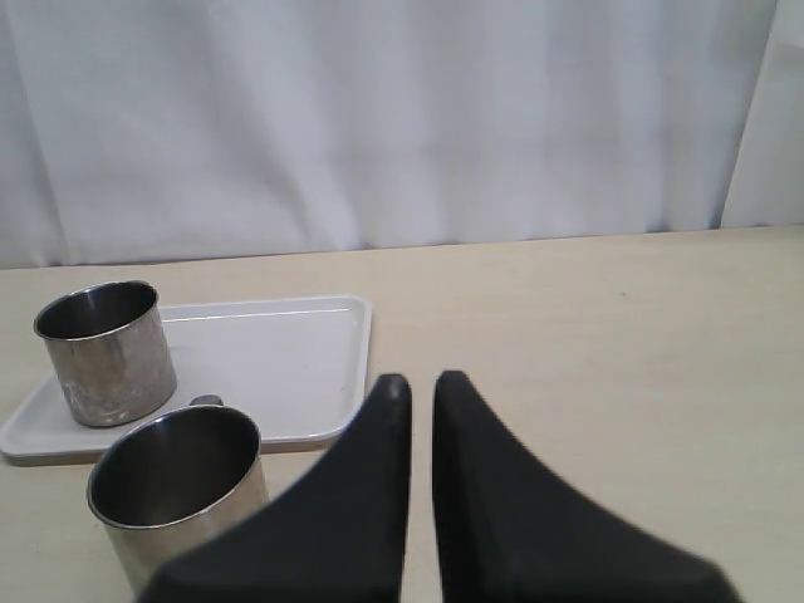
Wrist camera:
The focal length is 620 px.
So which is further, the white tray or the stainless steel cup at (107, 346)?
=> The white tray is the farther one.
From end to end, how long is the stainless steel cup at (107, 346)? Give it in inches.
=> My estimate is 4.4 inches.
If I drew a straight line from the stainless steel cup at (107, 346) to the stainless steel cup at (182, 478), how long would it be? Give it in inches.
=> Close to 5.4 inches.
